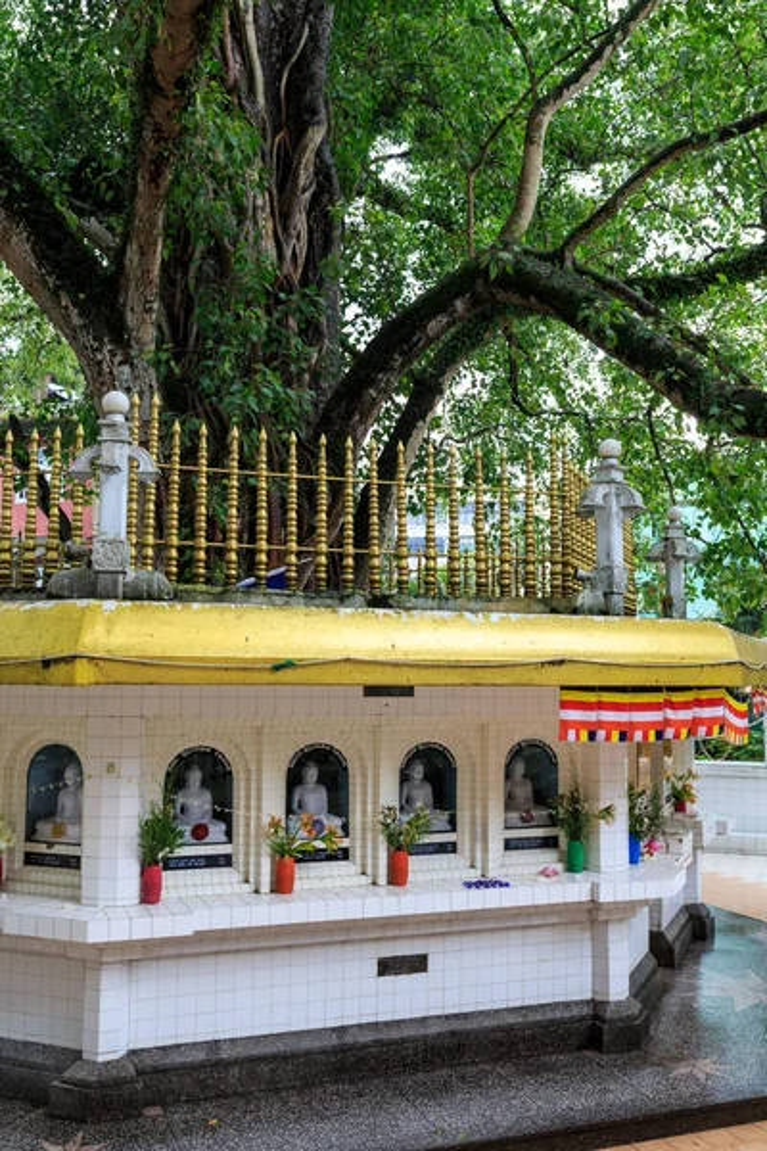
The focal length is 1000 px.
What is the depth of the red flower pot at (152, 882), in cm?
619.9
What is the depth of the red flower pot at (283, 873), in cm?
663.3
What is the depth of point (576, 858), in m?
7.340
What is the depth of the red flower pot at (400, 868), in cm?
691.4
